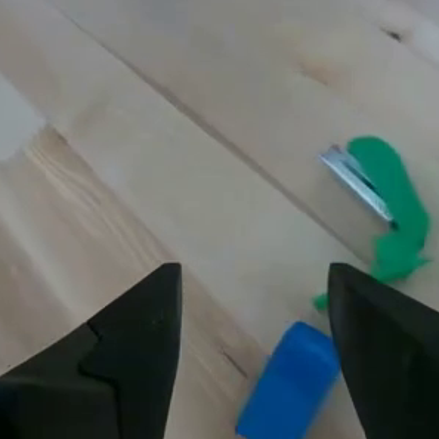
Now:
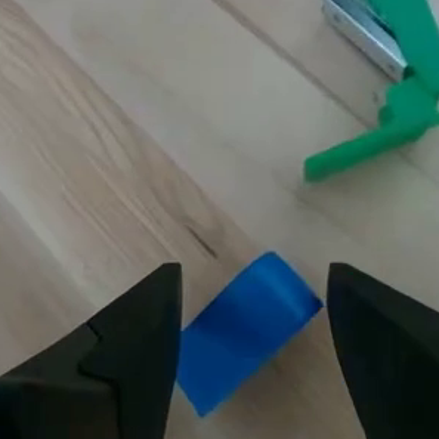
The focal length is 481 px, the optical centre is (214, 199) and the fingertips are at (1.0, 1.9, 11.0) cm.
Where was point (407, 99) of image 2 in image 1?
[394, 247]
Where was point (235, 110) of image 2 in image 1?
[256, 248]
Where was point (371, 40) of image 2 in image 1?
[362, 196]
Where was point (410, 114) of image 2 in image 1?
[397, 259]
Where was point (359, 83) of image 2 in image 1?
[358, 226]
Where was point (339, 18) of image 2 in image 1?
[336, 176]
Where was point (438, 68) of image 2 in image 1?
[415, 224]
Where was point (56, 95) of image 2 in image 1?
[117, 238]
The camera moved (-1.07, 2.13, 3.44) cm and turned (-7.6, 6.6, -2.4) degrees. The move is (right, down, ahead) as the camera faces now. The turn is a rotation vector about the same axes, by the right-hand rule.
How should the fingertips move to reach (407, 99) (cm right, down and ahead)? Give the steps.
Match in image 1: (394, 247)
Lens distortion: small
Without the rotation = (394, 247) rotated by (7.6, -6.6, 2.4) degrees = (332, 188)
Disparity in y = 188 − 99 = 89 px
Pixels from centre = 188 − 199 = -11 px
Depth = (focal length × move down − pixels from centre × move ahead) / disparity = (481 × 2.13 − (-11) × 3.44) / 89 = (1024.53 − (-37.84)) / 89 = 1062.37 / 89 = 11.9 cm
Right of the camera = (x − centre x) × depth / focal length = (407 − 214) × 11.9 / 481 = 4.8 cm
Down from the camera = (y − centre y) × depth / focal length = (99 − 199) × 11.9 / 481 = -2.5 cm
From the fingertips = (right, down, depth) − fingertips = (4.8, -2.5, 11.9) − (1.0, 1.9, 11.0) = (3.8, -4.4, 0.9) cm
Between the fingers? no
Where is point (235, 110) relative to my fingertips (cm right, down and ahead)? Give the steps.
Match in image 1: (256, 248)
Lens distortion: small
Without the rotation = (256, 248) rotated by (7.6, -6.6, 2.4) degrees = (200, 184)
Disparity in y = 184 − 110 = 74 px
Pixels from centre = 184 − 199 = -15 px
Depth = (focal length × move down − pixels from centre × move ahead) / disparity = (481 × 2.13 − (-15) × 3.44) / 74 = (1024.53 − (-51.6)) / 74 = 1076.13 / 74 = 14.5 cm
Right of the camera = (x − centre x) × depth / focal length = (235 − 214) × 14.5 / 481 = 0.6 cm
Down from the camera = (y − centre y) × depth / focal length = (110 − 199) × 14.5 / 481 = -2.7 cm
From the fingertips = (right, down, depth) − fingertips = (0.6, -2.7, 14.5) − (1.0, 1.9, 11.0) = (-0.4, -4.6, 3.5) cm
Between the fingers? no
